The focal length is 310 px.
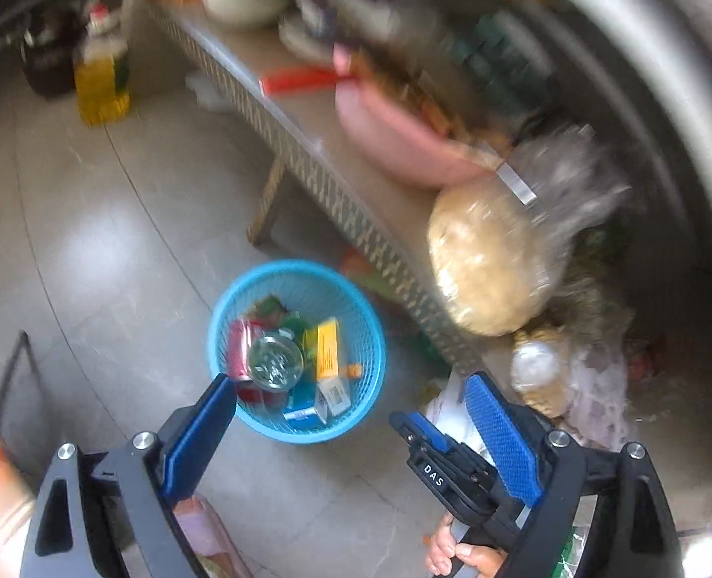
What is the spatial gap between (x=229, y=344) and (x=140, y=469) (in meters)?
0.376

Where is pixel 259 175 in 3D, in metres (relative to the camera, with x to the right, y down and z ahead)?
(-0.243, -0.289, 0.725)

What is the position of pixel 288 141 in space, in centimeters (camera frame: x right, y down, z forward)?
(-7.7, -17.2, 32.6)

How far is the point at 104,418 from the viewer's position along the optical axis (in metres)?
0.390

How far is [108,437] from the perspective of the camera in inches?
15.00

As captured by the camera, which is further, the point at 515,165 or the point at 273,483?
the point at 273,483

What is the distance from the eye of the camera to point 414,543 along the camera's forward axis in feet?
1.820

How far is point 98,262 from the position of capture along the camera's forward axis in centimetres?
47.8

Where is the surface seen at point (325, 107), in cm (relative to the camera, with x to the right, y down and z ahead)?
(-3.8, -23.7, 35.2)

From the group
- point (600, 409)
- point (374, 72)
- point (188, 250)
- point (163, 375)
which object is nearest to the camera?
point (374, 72)

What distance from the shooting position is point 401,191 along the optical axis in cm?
35.1

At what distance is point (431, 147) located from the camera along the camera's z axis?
0.262 meters

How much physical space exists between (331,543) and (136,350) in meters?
0.556

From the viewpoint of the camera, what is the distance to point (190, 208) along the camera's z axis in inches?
24.13

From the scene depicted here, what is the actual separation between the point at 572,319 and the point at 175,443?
0.475m

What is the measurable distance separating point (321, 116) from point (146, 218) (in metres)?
0.473

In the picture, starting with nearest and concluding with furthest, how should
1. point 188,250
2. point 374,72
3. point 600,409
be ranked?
point 374,72, point 600,409, point 188,250

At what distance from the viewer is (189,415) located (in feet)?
0.249

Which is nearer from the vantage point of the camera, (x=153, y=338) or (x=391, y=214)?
(x=391, y=214)

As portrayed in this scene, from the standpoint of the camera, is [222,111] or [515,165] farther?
[222,111]

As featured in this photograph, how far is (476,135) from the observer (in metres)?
0.291

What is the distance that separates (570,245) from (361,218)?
242mm

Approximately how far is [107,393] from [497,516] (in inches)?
24.19
